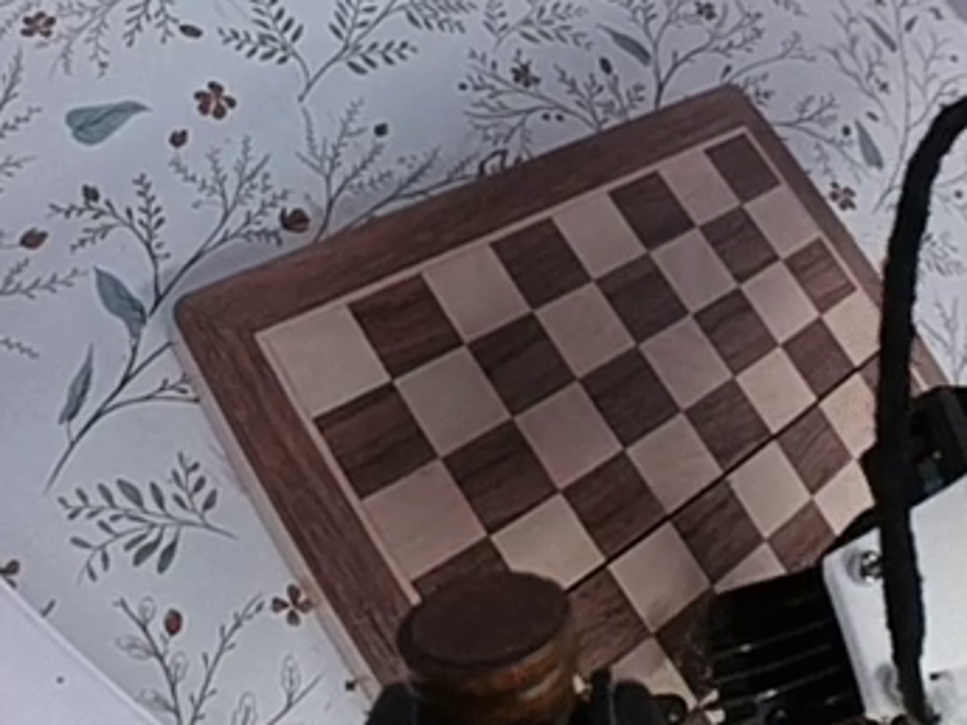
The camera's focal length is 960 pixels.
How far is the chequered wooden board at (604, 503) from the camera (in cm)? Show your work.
Physical size ≈ 19.6 cm
Opposite edges: (479, 184), (679, 692)
Apparent size = √((679 - 479)² + (692 - 184)²) = 546 px
Depth = focal length × physical size / apparent size = 960 × 19.6 / 546 = 34.5 cm
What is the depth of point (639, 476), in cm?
32.5
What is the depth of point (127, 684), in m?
0.252
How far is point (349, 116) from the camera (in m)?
0.384
